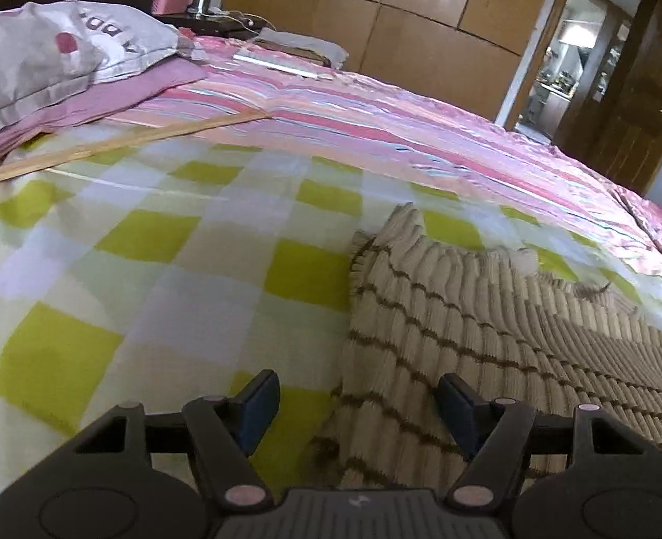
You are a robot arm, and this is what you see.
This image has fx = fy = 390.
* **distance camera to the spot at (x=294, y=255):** 248 millimeters.
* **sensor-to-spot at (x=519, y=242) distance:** 364 millimeters.
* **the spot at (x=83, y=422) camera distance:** 125 millimeters.
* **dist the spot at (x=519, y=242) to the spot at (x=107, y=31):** 622 millimeters.
